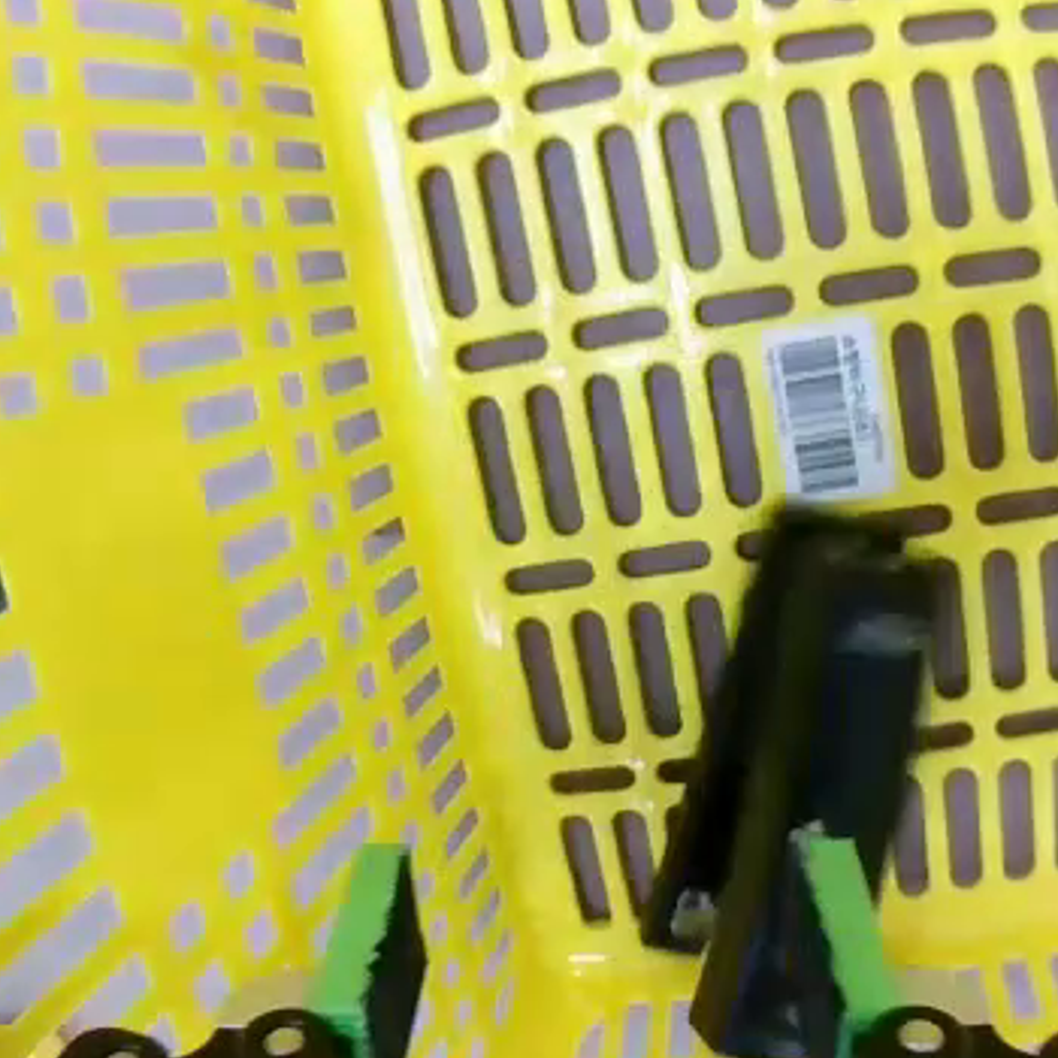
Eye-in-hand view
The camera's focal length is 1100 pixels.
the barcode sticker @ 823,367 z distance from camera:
23.1cm
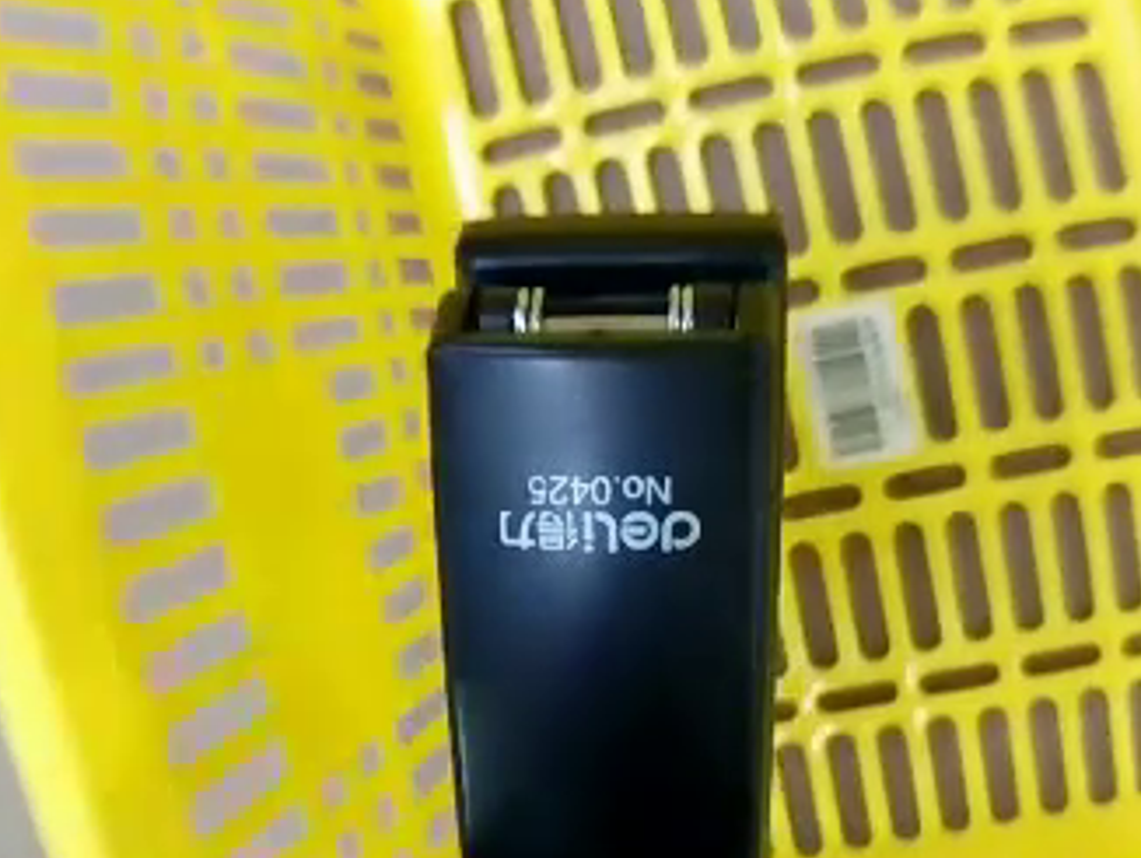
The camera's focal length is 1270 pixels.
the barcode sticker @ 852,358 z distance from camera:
31.1cm
